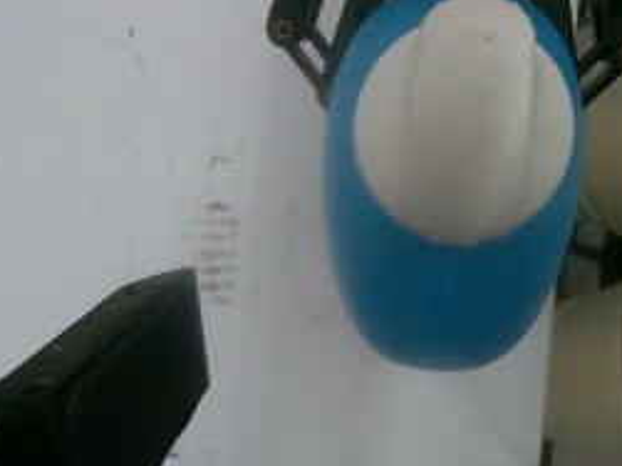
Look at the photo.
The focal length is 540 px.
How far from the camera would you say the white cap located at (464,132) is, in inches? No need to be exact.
Close to 3 inches.
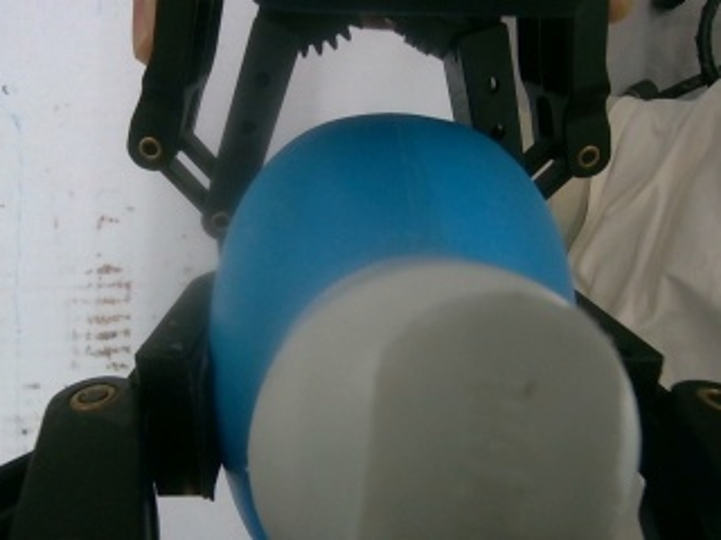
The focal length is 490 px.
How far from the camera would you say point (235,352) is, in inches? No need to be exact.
Close to 3 inches.
